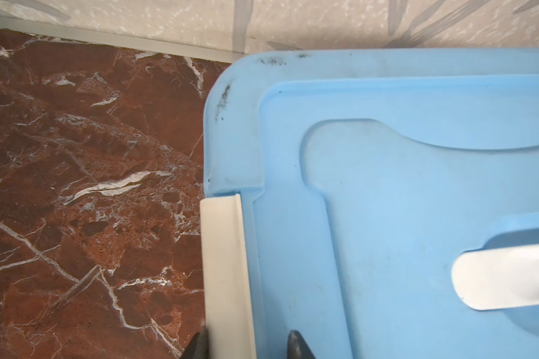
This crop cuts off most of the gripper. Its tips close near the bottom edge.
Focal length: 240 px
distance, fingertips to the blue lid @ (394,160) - 11.3cm
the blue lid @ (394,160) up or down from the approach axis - up
